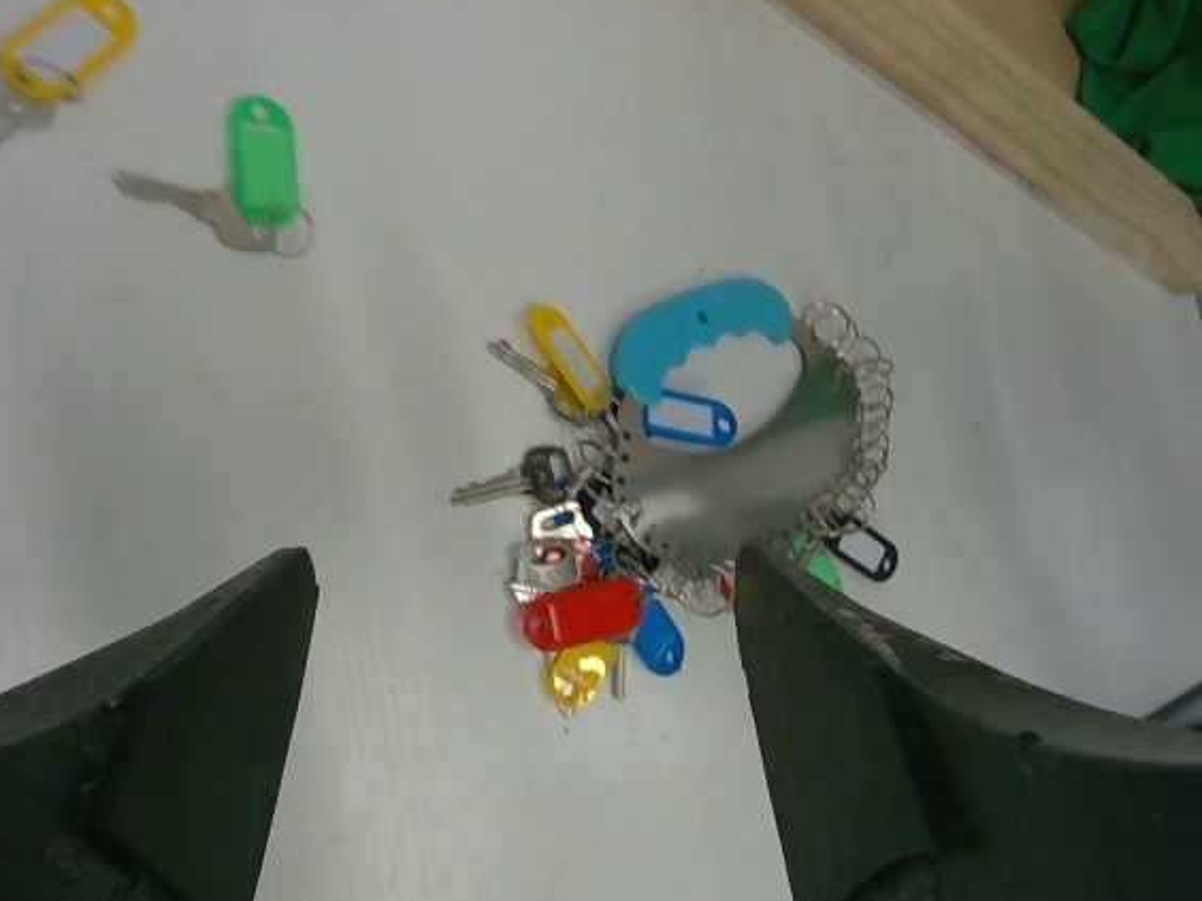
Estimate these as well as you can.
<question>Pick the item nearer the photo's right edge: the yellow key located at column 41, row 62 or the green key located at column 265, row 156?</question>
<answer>the green key</answer>
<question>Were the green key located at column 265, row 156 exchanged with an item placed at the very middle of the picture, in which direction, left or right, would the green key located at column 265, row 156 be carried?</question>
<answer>right</answer>
